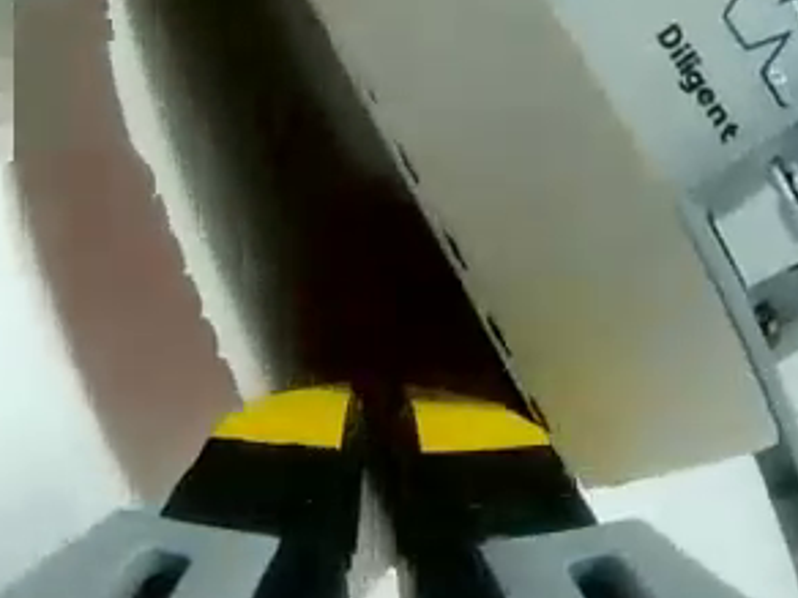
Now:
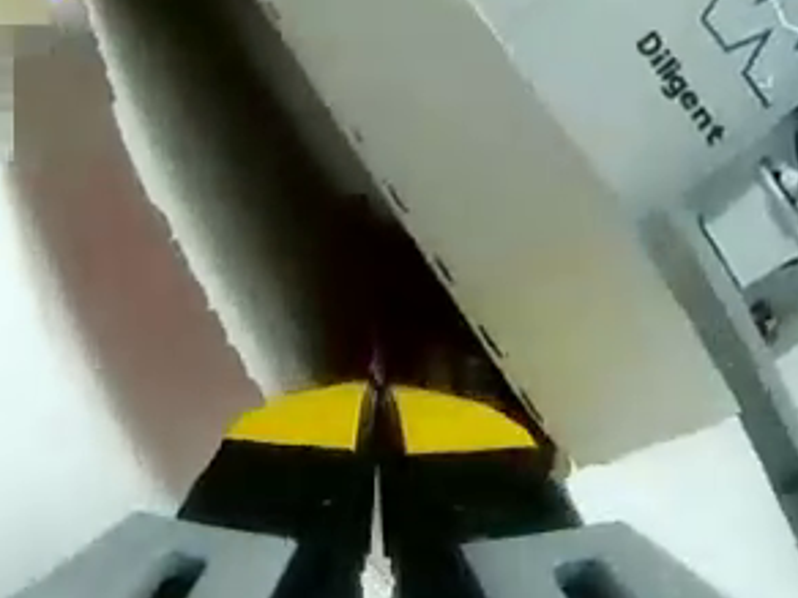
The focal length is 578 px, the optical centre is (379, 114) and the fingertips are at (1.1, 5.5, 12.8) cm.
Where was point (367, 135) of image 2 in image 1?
[384, 95]
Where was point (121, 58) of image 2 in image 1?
out of view
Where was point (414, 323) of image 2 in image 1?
[416, 317]
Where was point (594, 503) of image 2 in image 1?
[596, 502]
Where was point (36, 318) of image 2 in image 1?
[23, 294]
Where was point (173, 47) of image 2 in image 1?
out of view
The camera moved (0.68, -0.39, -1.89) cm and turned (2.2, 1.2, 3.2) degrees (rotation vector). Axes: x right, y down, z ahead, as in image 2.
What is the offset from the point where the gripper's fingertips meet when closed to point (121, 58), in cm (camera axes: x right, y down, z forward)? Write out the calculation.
Same point in image 1: out of view, so can't triangulate
Estimated depth ~ 16.6 cm
Right of the camera ~ -8.0 cm
Down from the camera ~ -1.7 cm
From the fingertips = (right, down, depth) - fingertips = (-8.0, -1.7, 16.6) - (1.1, 5.5, 12.8) = (-9.1, -7.2, 3.8) cm
Between the fingers? no
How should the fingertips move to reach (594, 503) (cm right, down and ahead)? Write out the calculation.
Same point in image 1: (596, 502)
Lens distortion: too large to triangulate
Estimated depth ~ 26.9 cm
Right of the camera ~ 12.8 cm
Down from the camera ~ 23.2 cm
From the fingertips = (right, down, depth) - fingertips = (12.8, 23.2, 26.9) - (1.1, 5.5, 12.8) = (11.7, 17.7, 14.1) cm
Between the fingers? no
